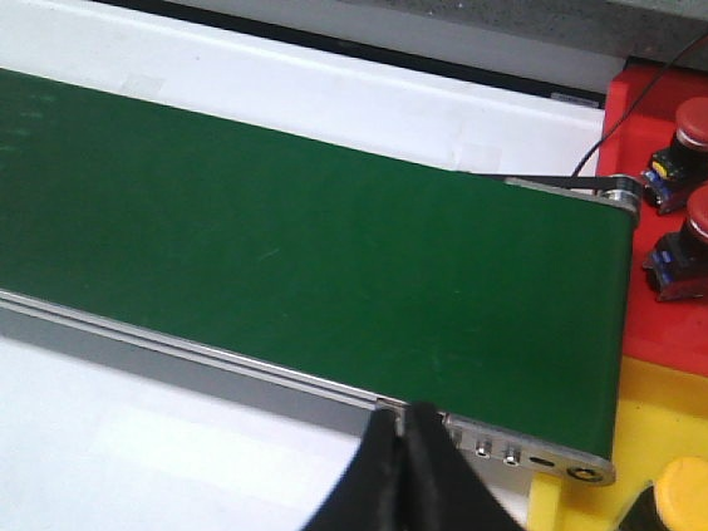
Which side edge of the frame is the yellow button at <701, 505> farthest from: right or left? left
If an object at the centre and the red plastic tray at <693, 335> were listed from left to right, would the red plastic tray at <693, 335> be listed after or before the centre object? after
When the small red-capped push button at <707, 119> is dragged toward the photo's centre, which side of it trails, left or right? right
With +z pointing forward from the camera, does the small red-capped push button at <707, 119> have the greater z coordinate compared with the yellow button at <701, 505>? yes
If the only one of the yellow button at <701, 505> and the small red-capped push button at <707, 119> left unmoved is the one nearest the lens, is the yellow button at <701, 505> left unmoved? yes
